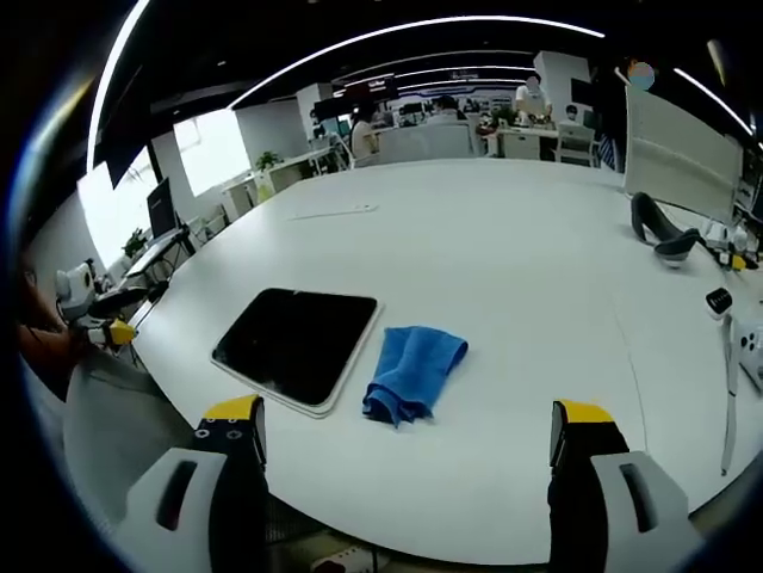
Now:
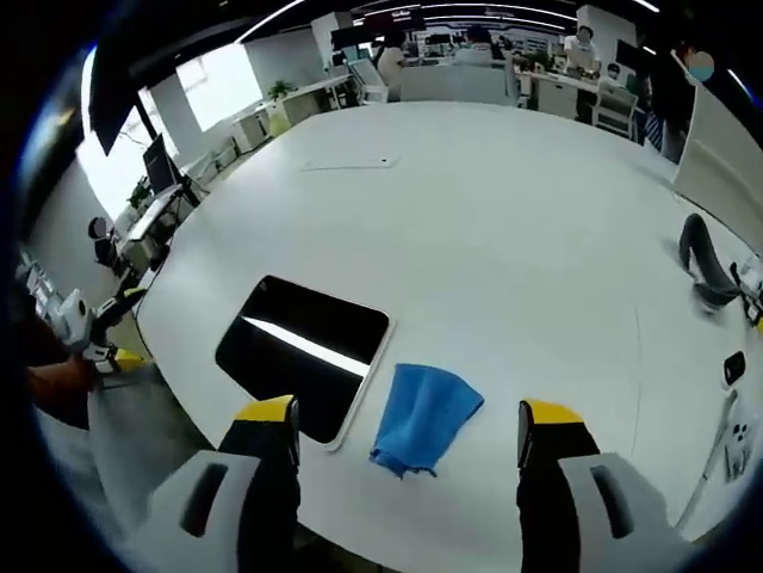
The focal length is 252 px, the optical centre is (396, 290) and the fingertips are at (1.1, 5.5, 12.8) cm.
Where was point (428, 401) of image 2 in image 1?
[417, 346]
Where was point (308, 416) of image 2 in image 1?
[299, 386]
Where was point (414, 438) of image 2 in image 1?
[407, 374]
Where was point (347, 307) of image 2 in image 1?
[338, 299]
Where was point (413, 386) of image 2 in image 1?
[401, 341]
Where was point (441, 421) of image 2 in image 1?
[431, 364]
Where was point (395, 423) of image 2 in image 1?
[388, 366]
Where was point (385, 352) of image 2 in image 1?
[374, 327]
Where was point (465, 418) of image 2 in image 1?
[453, 360]
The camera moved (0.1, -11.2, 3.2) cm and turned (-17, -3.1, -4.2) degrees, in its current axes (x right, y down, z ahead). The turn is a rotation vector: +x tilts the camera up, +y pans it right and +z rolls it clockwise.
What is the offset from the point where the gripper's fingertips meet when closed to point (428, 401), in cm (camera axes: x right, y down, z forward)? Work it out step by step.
In image 1: (417, 346)
Lens distortion: small
With the camera's turn undone = (417, 346) rotated by (17, 3.1, 4.2) degrees = (429, 272)
Shift in y = 272 − 401 = -129 px
Pixels from centre = 272 − 290 = -18 px
Depth = (focal length × move down − pixels from centre × move ahead) ÷ shift = (252 × (-11.2) − (-18) × 3.2) ÷ (-129) = (-2822.4 − (-57.6)) ÷ (-129) = -2764.8 ÷ (-129) = 21.4 cm
Right of the camera ≈ 3.0 cm
Down from the camera ≈ 10.2 cm
From the fingertips = (right, down, depth) − fingertips = (3.0, 10.2, 21.4) − (1.1, 5.5, 12.8) = (1.9, 4.7, 8.6) cm
Between the fingers? no
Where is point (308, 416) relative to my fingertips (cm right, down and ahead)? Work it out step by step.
In image 1: (299, 386)
Lens distortion: too large to triangulate
Depth by eye ≈ 22.9 cm
Right of the camera ≈ -9.3 cm
Down from the camera ≈ 13.2 cm
From the fingertips = (right, down, depth) − fingertips = (-9.3, 13.2, 22.9) − (1.1, 5.5, 12.8) = (-10.4, 7.7, 10.1) cm
Between the fingers? no
